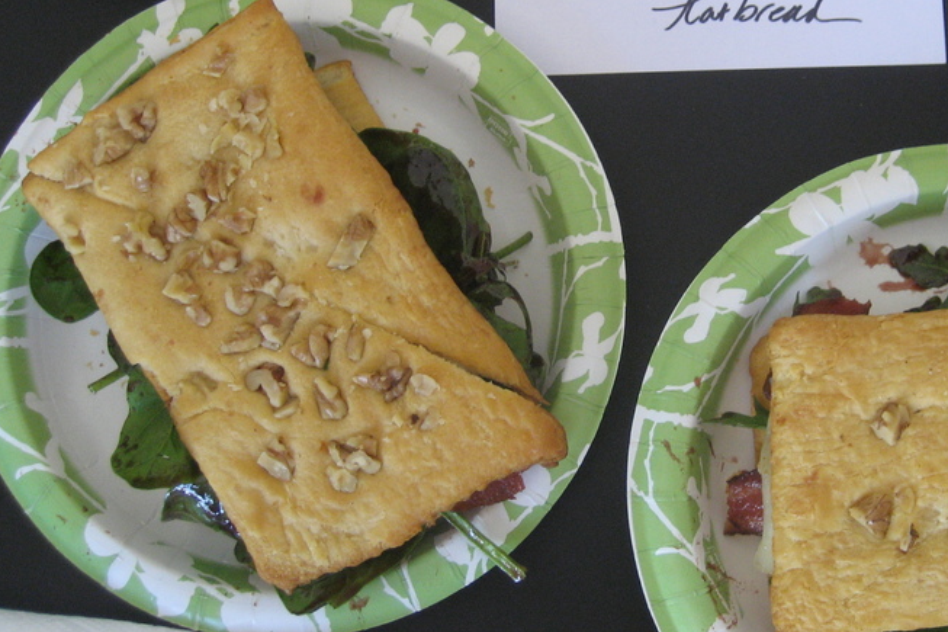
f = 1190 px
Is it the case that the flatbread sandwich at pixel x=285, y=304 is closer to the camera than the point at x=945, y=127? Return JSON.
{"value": true}
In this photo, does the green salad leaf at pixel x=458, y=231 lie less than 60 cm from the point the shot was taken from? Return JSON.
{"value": true}
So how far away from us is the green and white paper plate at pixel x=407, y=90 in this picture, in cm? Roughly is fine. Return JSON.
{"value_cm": 35}
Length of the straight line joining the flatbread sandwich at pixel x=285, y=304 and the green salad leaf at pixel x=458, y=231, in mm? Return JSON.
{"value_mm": 51}
